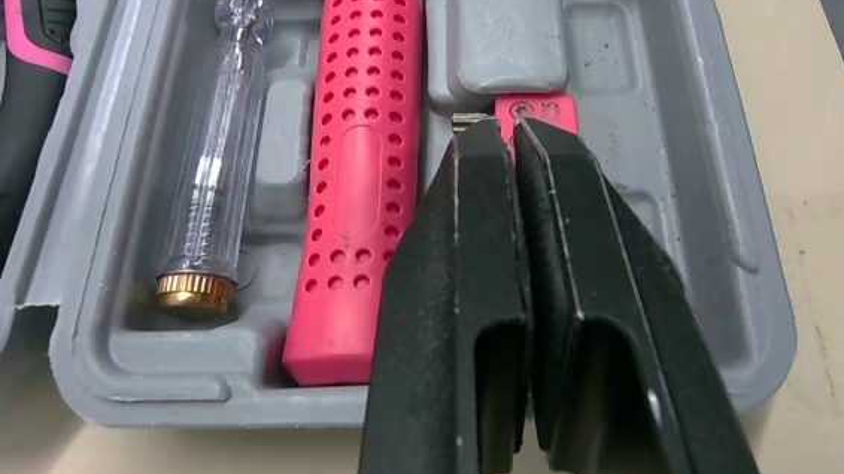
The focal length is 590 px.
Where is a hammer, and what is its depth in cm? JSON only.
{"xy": [351, 176], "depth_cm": 10.5}
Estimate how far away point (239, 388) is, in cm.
9.1
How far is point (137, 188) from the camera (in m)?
0.11
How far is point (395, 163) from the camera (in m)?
0.11
